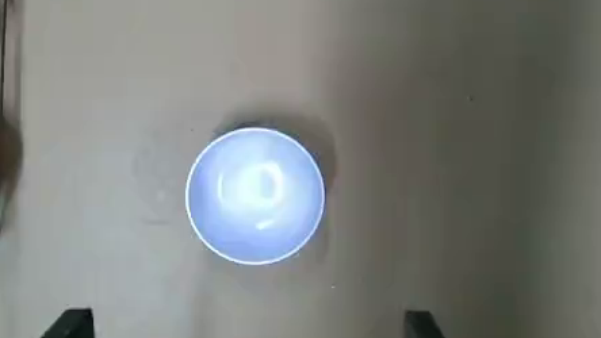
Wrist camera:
If the end effector travels 10 inches straight along where it's pointed, does it stop short of the bowl at (x=255, y=196)? yep
Are the gripper and the bowl at (x=255, y=196) aligned to within 1 inch? nope
